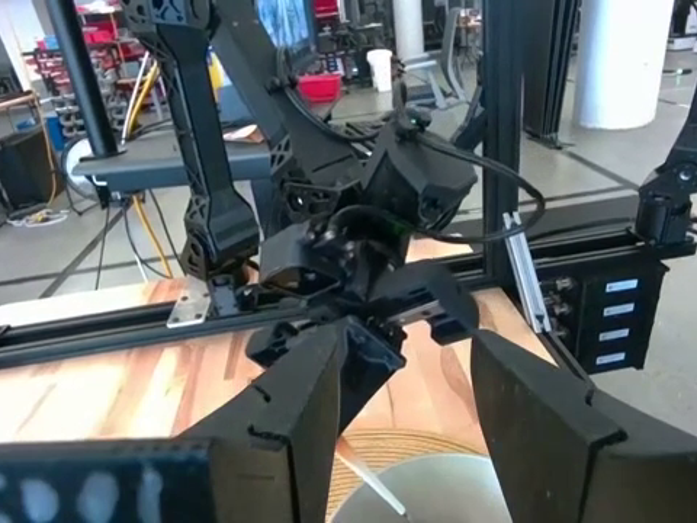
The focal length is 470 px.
What's the additional depth of the spot at (204, 254) compared with the spot at (548, 414)? A rough figure will do. About 52 centimetres.
Give the depth of the spot at (420, 266) relative to the camera. A rough figure will do. About 29 centimetres.
Let me know whether the spot at (291, 238) is farther from the camera than 17 centimetres. (Y/N) Y.
The spot at (461, 420) is how far from the camera? A rough figure will do. About 46 centimetres.
Estimate the distance from the camera to the spot at (671, 84). A rough figure will do. About 471 centimetres.
i need the depth for the spot at (458, 419)
A rough figure will do. About 46 centimetres.
So how far is the spot at (458, 419) from the spot at (420, 266)? A rough figure will do. About 24 centimetres.
